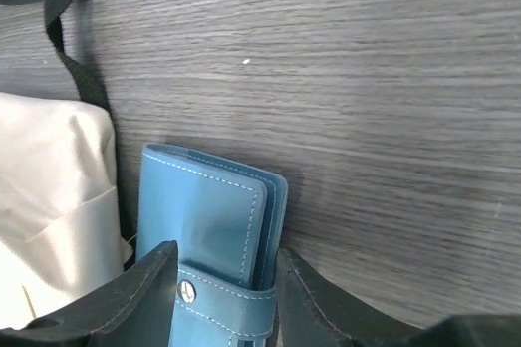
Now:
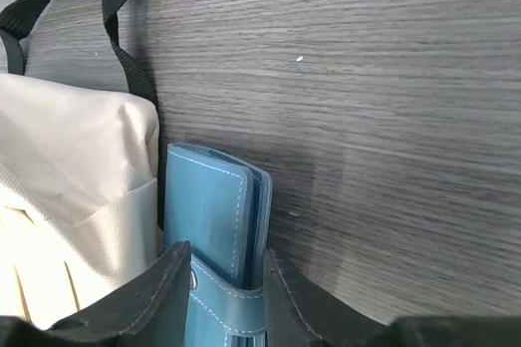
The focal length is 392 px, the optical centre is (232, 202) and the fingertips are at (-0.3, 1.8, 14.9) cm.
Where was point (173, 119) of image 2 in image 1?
[127, 126]
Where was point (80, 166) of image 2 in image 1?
[31, 178]
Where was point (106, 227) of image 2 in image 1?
[60, 241]
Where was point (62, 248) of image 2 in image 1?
[14, 265]
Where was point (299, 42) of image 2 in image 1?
[244, 44]
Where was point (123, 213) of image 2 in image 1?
[78, 226]
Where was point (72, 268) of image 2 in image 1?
[28, 285]
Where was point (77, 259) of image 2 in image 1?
[31, 275]
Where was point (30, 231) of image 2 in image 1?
out of view
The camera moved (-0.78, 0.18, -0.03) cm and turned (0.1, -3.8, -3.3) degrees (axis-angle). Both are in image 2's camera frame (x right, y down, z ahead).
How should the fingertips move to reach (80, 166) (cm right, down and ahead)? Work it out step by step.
Same point in image 1: (31, 178)
Lens distortion: small
Corrected for the turn = (31, 178) rotated by (-0.1, 3.8, 3.3) degrees = (64, 169)
Parallax in x = 64 - 80 = -16 px
Pixels from centre = 64 - 232 = -168 px
Depth = (focal length × move right - pixels from centre × move ahead) / parallax = (392 × (-0.78) - (-168) × (-0.03)) / (-16) = (-305.76 - 5.04) / (-16) = -310.8 / (-16) = 19.4 cm
Right of the camera = (x - centre x) × depth / focal length = (80 - 232) × 19.4 / 392 = -7.5 cm
Down from the camera = (y - centre y) × depth / focal length = (166 - 202) × 19.4 / 392 = -1.8 cm
From the fingertips = (right, down, depth) - fingertips = (-7.5, -1.8, 19.4) - (-0.3, 1.8, 14.9) = (-7.2, -3.6, 4.5) cm
Between the fingers? no
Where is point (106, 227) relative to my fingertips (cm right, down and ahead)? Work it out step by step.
Same point in image 1: (60, 241)
Lens distortion: small
Corrected for the turn = (60, 241) rotated by (-0.1, 3.8, 3.3) degrees = (88, 232)
Parallax in x = 88 - 106 = -18 px
Pixels from centre = 88 - 232 = -144 px
Depth = (focal length × move right - pixels from centre × move ahead) / parallax = (392 × (-0.78) - (-144) × (-0.03)) / (-18) = (-305.76 - 4.32) / (-18) = -310.08 / (-18) = 17.2 cm
Right of the camera = (x - centre x) × depth / focal length = (106 - 232) × 17.2 / 392 = -5.5 cm
Down from the camera = (y - centre y) × depth / focal length = (227 - 202) × 17.2 / 392 = 1.1 cm
From the fingertips = (right, down, depth) - fingertips = (-5.5, 1.1, 17.2) - (-0.3, 1.8, 14.9) = (-5.2, -0.7, 2.3) cm
Between the fingers? no
